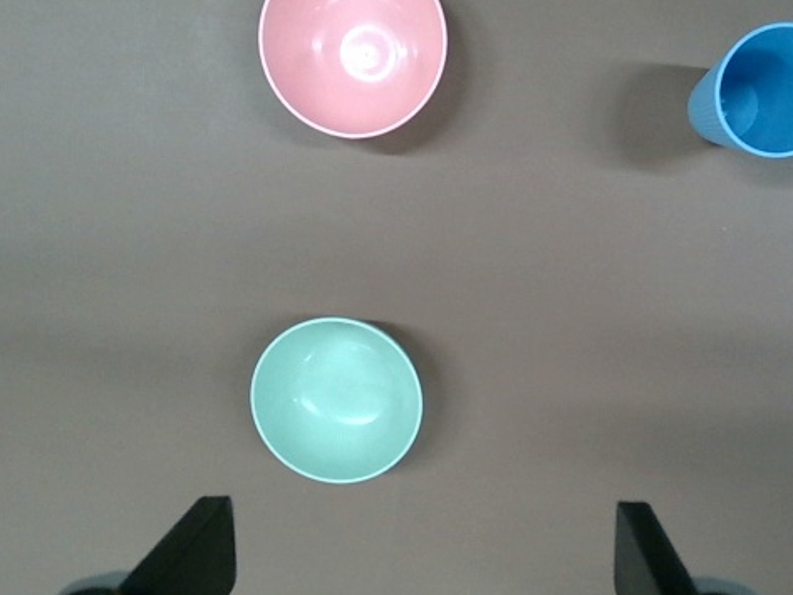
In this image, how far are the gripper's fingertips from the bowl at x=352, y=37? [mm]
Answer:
Estimated at 435 millimetres.
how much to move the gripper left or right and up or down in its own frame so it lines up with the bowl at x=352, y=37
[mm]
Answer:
Move 81 millimetres left and 208 millimetres up.
